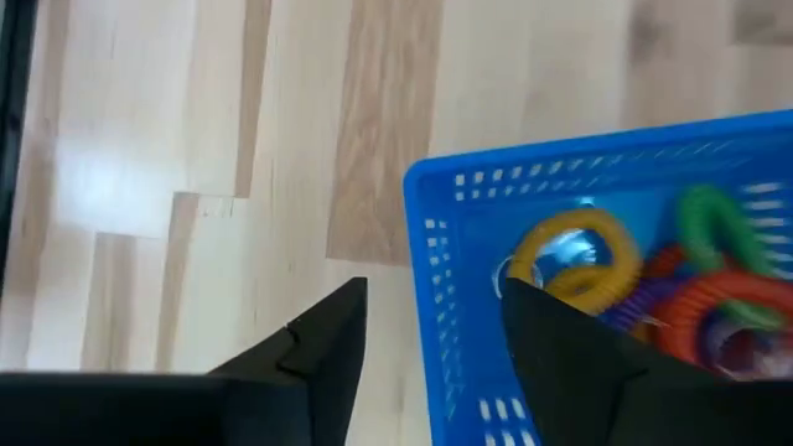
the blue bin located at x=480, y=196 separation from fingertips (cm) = 8.2
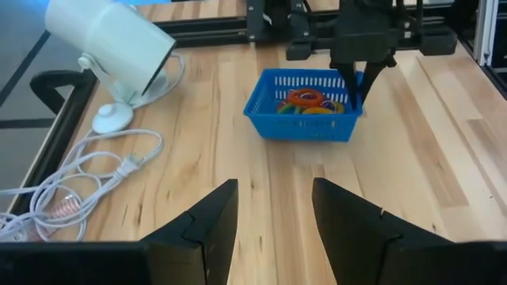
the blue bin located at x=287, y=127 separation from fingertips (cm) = 25.2
